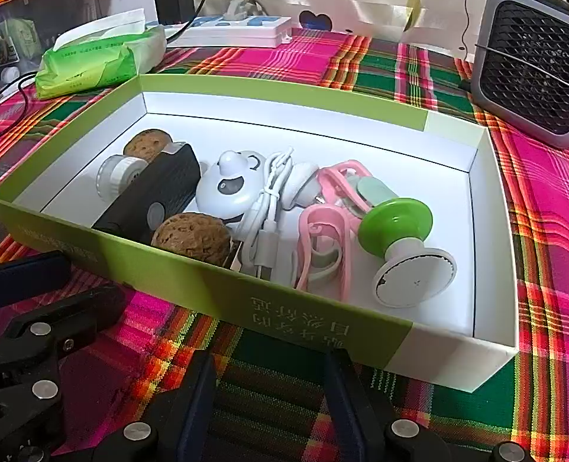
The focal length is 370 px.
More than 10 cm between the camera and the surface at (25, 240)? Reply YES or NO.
YES
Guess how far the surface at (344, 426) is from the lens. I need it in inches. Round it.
3
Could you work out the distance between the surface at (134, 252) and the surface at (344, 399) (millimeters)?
86
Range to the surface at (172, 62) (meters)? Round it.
0.37
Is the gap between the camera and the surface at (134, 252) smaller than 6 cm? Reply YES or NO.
NO
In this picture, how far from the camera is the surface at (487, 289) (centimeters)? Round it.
13
